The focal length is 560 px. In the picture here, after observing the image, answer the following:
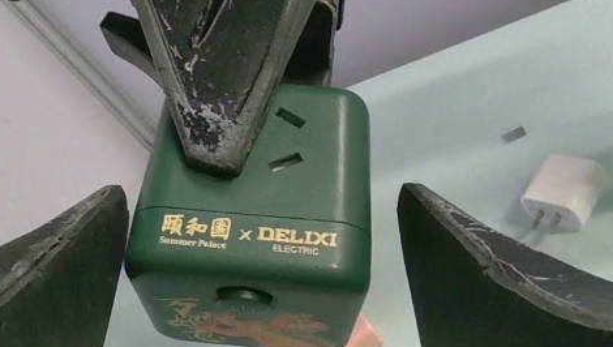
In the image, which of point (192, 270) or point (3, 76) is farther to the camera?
point (3, 76)

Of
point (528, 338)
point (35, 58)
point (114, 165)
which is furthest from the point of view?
point (114, 165)

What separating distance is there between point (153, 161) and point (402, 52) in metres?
0.641

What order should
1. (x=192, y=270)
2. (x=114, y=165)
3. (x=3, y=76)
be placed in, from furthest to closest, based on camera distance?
(x=114, y=165)
(x=3, y=76)
(x=192, y=270)

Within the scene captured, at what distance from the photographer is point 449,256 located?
109 mm

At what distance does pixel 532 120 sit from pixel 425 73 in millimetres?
174

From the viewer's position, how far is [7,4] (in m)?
0.776

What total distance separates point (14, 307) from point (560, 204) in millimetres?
379

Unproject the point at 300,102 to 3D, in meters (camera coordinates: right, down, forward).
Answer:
(-0.002, -0.019, 0.145)

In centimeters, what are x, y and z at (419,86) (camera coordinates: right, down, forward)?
(12.6, -9.8, 63.2)

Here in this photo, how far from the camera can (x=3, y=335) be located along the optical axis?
0.080 meters

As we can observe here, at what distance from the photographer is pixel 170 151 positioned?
13.7cm

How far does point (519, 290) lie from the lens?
8.2cm

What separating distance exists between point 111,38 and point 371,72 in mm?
571

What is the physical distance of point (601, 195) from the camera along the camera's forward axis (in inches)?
16.21

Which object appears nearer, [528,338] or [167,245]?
[528,338]

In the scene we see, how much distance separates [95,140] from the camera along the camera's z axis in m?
0.851

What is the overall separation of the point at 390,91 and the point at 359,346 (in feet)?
1.091

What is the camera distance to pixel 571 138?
461mm

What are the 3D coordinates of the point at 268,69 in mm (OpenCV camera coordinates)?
(-10, -26, 138)

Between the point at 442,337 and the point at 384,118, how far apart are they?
0.525 m

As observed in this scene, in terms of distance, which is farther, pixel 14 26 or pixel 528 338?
pixel 14 26

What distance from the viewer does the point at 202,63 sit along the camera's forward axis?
14.0cm
